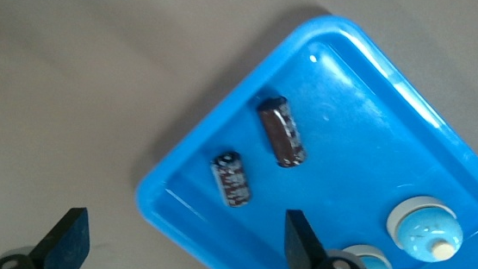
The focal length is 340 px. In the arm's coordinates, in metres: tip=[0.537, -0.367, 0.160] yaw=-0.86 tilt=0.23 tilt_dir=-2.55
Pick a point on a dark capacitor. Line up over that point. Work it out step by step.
Dark capacitor: pixel (275, 112)
Where the gripper would land: (199, 124)
Gap right in the picture ≈ 0.066 m
Gap up in the picture ≈ 0.011 m
Picture right, in the arm's axes = (cos(yaw), sin(yaw)) = (cos(-0.86), sin(-0.86)) = (0.652, -0.758)
Picture up, in the arm's axes = (-sin(yaw), cos(yaw)) = (0.758, 0.652)
Move = gap right * picture right + gap up * picture up = 0.066 * (0.652, -0.758) + 0.011 * (0.758, 0.652) = (0.051, -0.043) m
New position = tip + move = (0.537, -0.367) + (0.051, -0.043) = (0.588, -0.410) m
Length of the move = sqrt(0.051^2 + (-0.043)^2) = 0.067 m
Lined up to begin with (within 0.02 m)? 0.067 >= 0.02, so no
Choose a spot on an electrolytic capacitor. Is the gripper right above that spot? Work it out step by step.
Electrolytic capacitor: pixel (226, 165)
Where the gripper would land: (199, 124)
Gap right in the picture ≈ 0.024 m
Gap up in the picture ≈ -0.041 m
Picture right, in the arm's axes = (cos(yaw), sin(yaw)) = (cos(-0.86), sin(-0.86)) = (0.652, -0.758)
Picture up, in the arm's axes = (-sin(yaw), cos(yaw)) = (0.758, 0.652)
Move = gap right * picture right + gap up * picture up = 0.024 * (0.652, -0.758) + (-0.041) * (0.758, 0.652) = (-0.015, -0.045) m
New position = tip + move = (0.537, -0.367) + (-0.015, -0.045) = (0.522, -0.412) m
Length of the move = sqrt((-0.015)^2 + (-0.045)^2) = 0.047 m
Lined up (within 0.02 m)? 0.047 >= 0.02, so no
